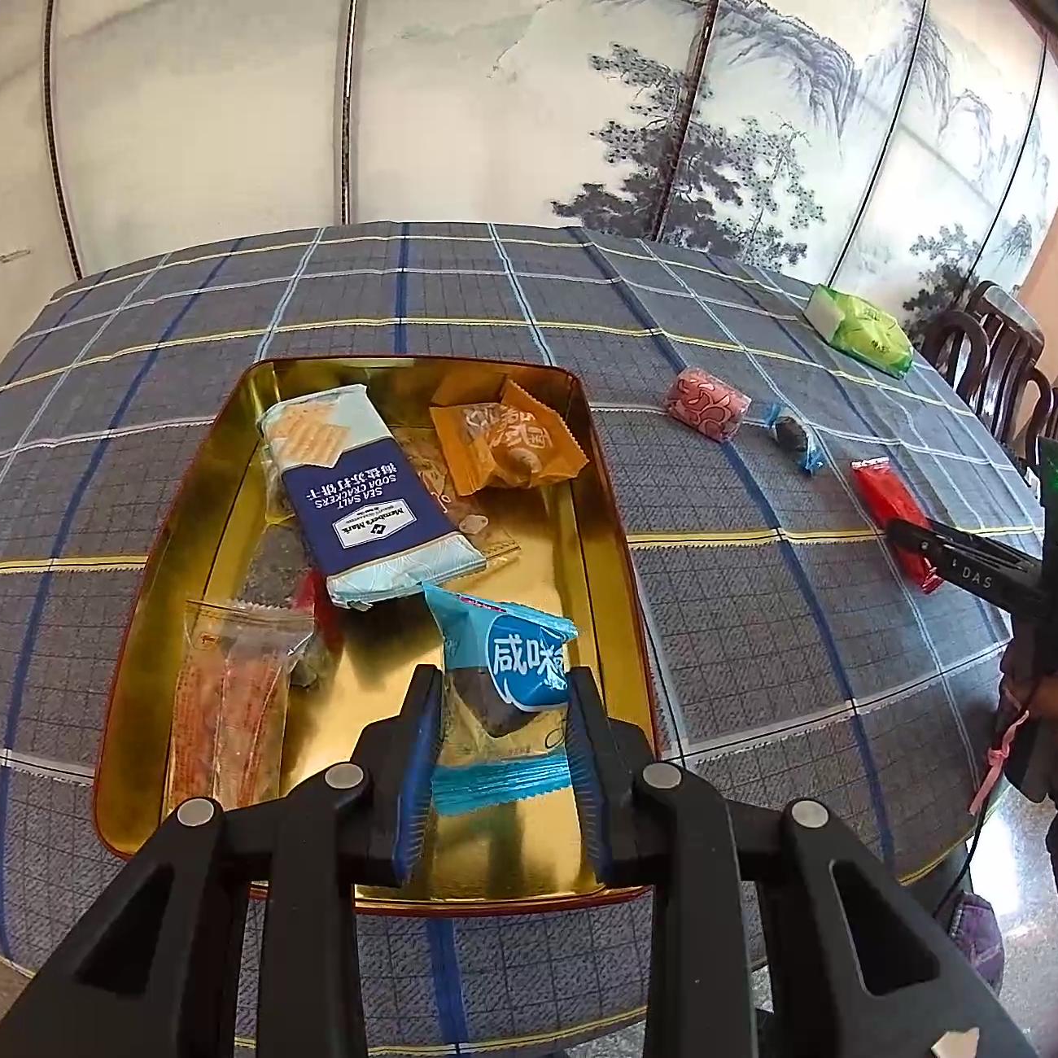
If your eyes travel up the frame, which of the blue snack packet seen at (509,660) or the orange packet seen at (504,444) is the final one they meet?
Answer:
the orange packet
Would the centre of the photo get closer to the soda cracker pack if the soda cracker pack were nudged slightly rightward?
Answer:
yes
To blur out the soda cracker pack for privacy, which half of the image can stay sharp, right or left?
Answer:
right
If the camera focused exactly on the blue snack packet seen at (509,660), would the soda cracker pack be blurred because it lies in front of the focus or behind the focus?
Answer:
behind the focus
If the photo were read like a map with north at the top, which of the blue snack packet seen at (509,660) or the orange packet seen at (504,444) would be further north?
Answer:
the orange packet
